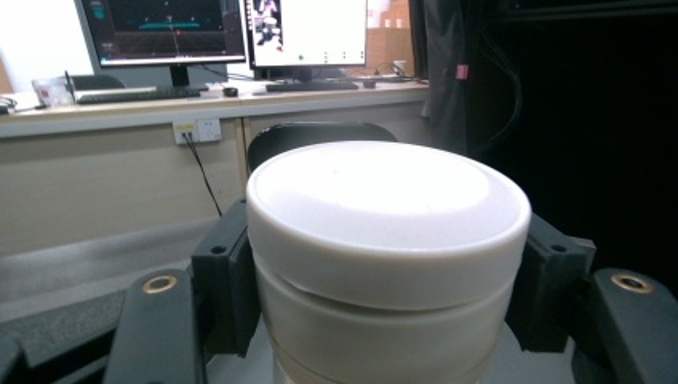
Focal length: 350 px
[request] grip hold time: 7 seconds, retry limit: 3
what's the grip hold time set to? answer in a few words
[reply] 7 seconds
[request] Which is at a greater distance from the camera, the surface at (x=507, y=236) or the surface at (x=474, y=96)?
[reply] surface at (x=474, y=96)
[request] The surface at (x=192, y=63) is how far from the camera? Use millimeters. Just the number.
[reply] 1591
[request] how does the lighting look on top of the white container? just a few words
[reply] bright and washed out
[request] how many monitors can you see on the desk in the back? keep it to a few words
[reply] two monitors
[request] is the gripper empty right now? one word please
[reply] no
